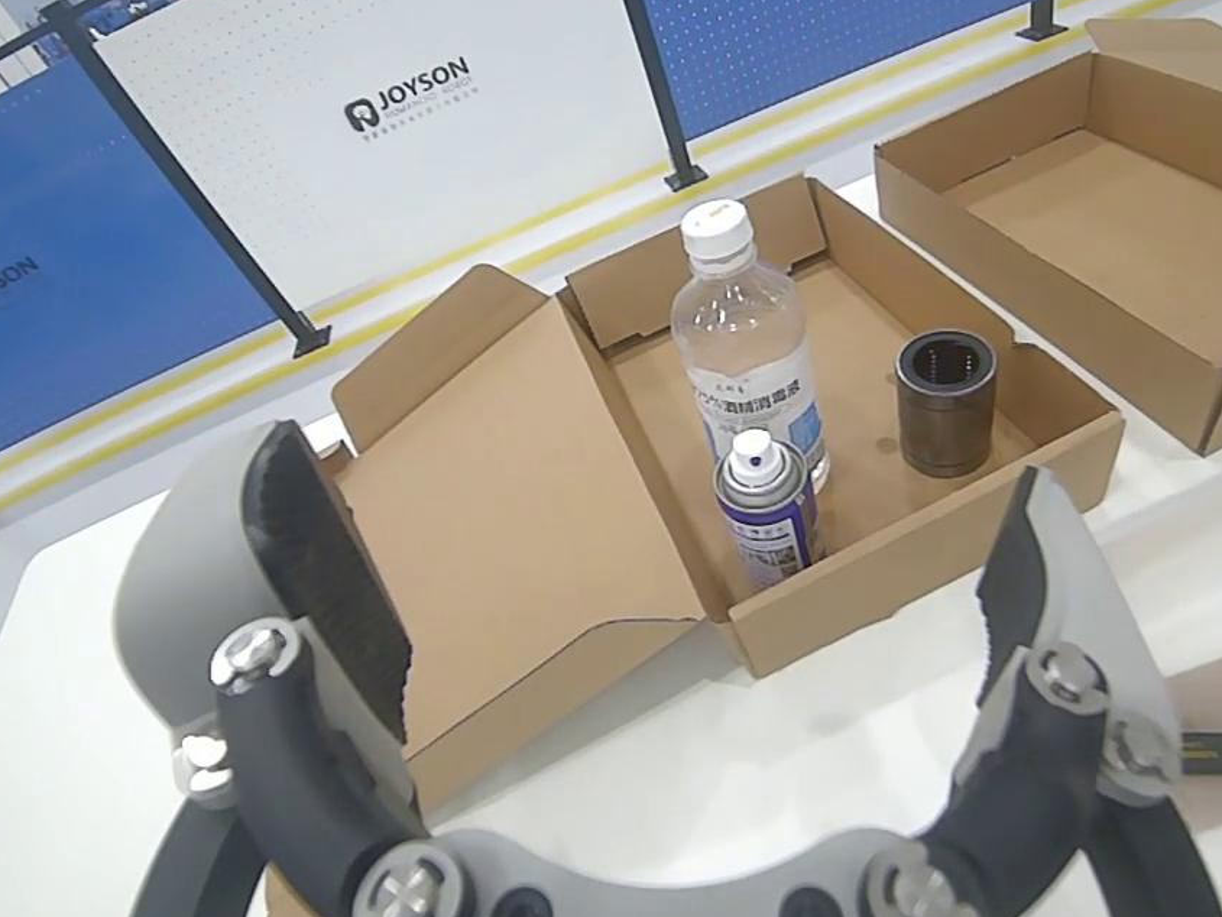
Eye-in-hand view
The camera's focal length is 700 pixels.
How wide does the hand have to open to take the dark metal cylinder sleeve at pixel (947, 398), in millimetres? Around 48 millimetres
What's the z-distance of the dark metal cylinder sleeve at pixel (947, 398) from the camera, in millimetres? Around 350 millimetres
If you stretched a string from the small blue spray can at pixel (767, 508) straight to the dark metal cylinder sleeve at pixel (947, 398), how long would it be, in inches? Around 4.7 inches
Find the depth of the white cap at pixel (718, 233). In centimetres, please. Around 29.8 centimetres
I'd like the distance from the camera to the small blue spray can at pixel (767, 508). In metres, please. Around 0.304 metres
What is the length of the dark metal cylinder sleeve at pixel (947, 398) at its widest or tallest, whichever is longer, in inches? Around 3.3 inches
